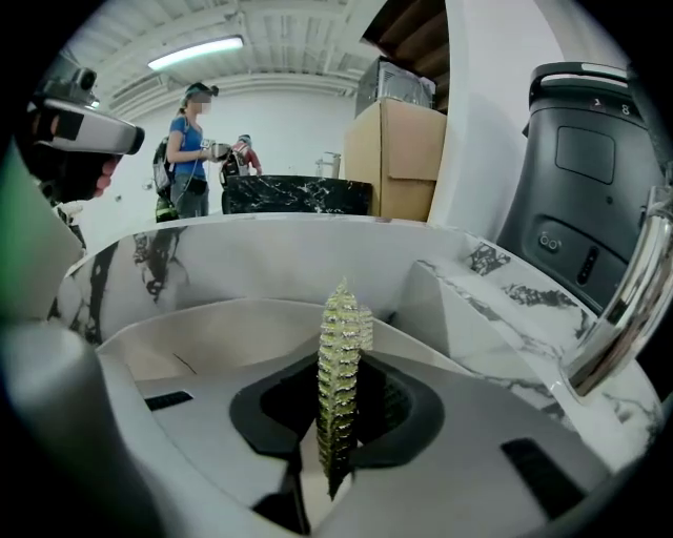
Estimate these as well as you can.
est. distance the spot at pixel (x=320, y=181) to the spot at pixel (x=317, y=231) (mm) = 471
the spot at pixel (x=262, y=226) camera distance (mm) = 122
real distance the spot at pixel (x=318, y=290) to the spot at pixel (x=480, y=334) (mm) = 157
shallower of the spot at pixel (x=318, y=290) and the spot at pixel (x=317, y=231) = spot at pixel (x=317, y=231)
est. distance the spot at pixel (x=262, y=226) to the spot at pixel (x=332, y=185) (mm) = 491
